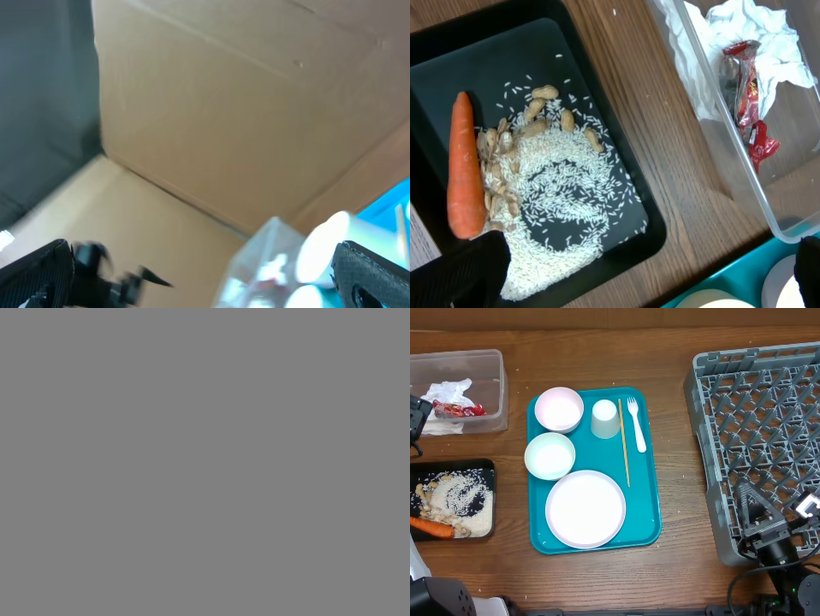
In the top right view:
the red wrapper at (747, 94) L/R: Right.
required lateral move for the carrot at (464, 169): Left.
